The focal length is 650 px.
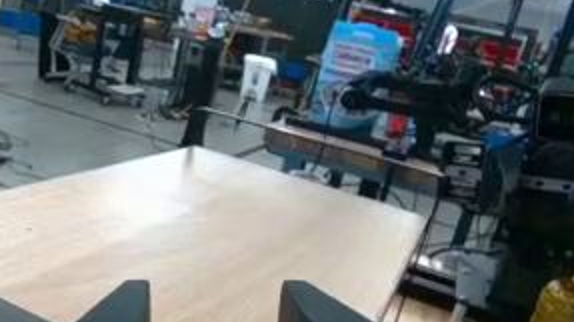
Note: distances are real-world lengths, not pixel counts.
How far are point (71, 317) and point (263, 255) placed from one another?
0.131 m

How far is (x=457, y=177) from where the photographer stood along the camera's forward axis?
2.037ft

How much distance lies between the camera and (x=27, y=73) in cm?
514.2

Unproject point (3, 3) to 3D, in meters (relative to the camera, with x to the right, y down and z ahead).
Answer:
(-2.365, -1.334, 5.159)

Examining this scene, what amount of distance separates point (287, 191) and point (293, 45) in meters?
4.804

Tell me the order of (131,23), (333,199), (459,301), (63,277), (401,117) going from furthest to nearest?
(131,23), (401,117), (459,301), (333,199), (63,277)

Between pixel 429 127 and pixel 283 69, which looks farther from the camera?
pixel 283 69

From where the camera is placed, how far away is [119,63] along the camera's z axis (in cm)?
525.5

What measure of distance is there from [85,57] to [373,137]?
3.790 meters

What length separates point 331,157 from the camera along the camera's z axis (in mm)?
1877

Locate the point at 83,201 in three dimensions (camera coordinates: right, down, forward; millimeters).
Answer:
(-109, 21, 333)

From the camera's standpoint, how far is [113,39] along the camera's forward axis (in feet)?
16.938

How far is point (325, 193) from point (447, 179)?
0.174 m

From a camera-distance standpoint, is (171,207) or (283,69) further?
(283,69)

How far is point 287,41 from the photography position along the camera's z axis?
5.123 meters

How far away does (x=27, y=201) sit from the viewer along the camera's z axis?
1.018ft

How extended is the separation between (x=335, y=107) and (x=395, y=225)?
1.583 m

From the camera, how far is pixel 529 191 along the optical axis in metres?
0.584

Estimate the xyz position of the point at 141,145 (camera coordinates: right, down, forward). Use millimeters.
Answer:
(-1054, -117, 4586)

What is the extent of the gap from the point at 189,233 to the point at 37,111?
4803 mm

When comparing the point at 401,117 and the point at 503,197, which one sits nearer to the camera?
the point at 503,197

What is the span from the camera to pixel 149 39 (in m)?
5.210

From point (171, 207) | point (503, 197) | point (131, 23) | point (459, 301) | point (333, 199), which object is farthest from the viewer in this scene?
point (131, 23)
